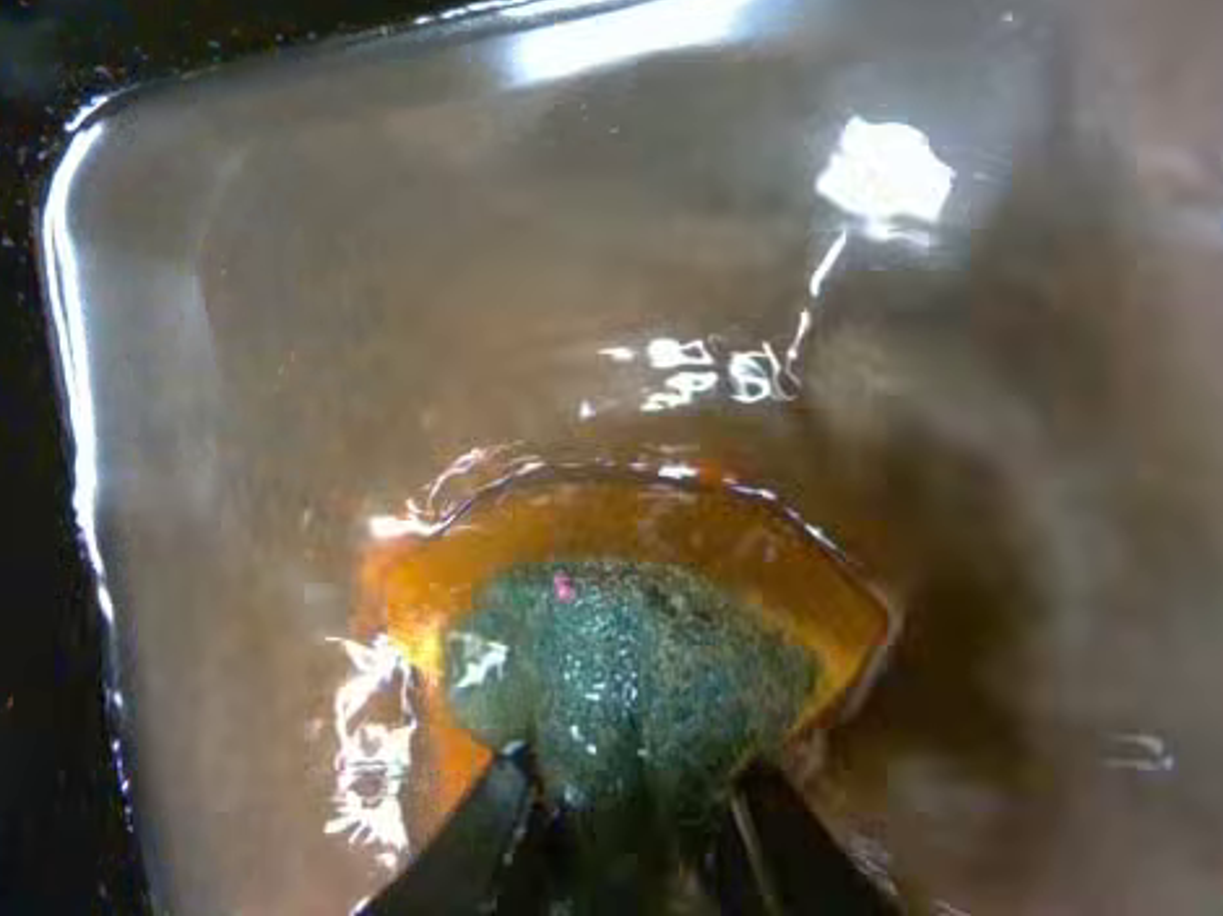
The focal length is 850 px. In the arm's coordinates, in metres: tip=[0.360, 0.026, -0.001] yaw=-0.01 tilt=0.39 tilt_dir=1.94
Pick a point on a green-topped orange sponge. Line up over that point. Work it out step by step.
Green-topped orange sponge: at (638, 667)
Spot straight below the gripper: (628, 754)
Gap right in the image: about 0.004 m
Gap up in the image: about 0.017 m
Image right, in the arm's axes = (cos(yaw), sin(yaw)) = (cos(-0.01), sin(-0.01)) = (1.000, -0.010)
Image up, in the arm's axes = (-sin(yaw), cos(yaw)) = (0.010, 1.000)
Move = gap right * image right + gap up * image up = 0.004 * (1.000, -0.010) + 0.017 * (0.010, 1.000) = (0.004, 0.017) m
Target = tip + move = (0.360, 0.026) + (0.004, 0.017) = (0.364, 0.043) m
Length of the move = sqrt(0.004^2 + 0.017^2) = 0.017 m
Lined up already (within 0.02 m)? 0.017 < 0.02, so yes
